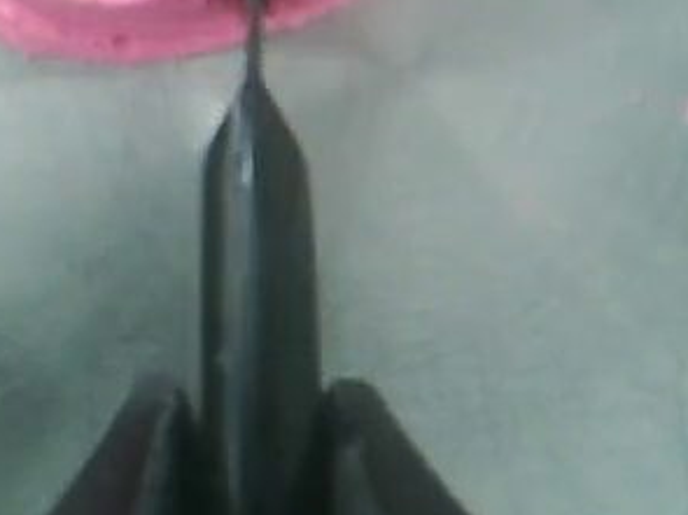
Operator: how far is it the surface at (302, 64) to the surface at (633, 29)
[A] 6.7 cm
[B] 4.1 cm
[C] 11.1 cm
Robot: [B]
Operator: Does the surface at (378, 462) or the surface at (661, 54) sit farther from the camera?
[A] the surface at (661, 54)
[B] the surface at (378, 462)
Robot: [A]
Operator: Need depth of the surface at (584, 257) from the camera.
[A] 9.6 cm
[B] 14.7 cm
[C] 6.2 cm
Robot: [B]
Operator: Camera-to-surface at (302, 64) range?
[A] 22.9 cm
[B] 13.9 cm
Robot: [B]
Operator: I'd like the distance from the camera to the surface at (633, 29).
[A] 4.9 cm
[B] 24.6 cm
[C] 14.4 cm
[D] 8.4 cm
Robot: [C]
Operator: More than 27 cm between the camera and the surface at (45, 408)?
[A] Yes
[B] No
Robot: [B]
